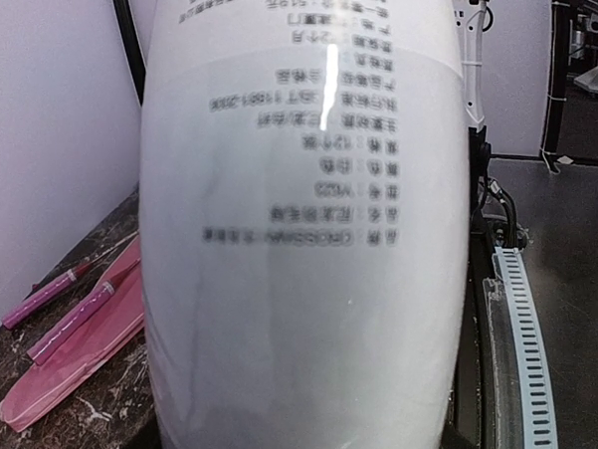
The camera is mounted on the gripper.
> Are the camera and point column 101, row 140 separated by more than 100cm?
no
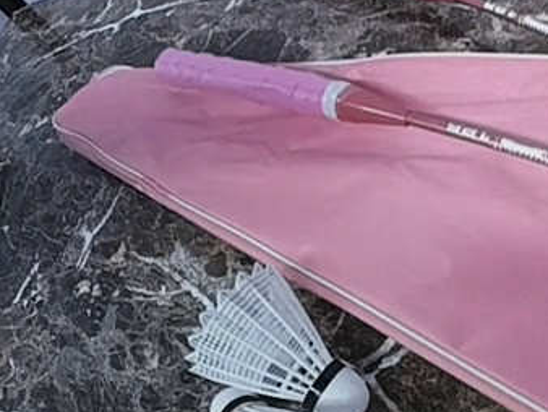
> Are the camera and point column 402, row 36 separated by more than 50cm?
no
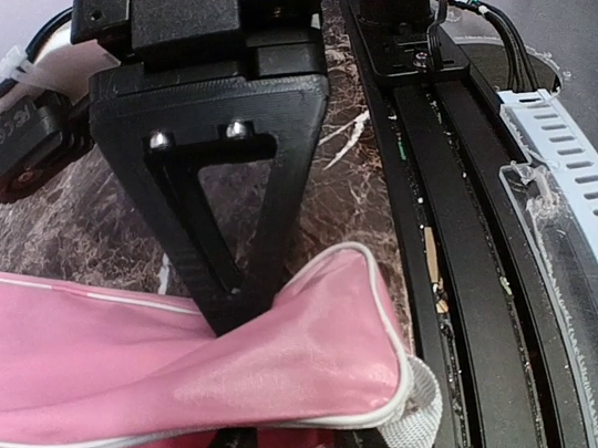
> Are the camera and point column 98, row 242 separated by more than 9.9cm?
yes
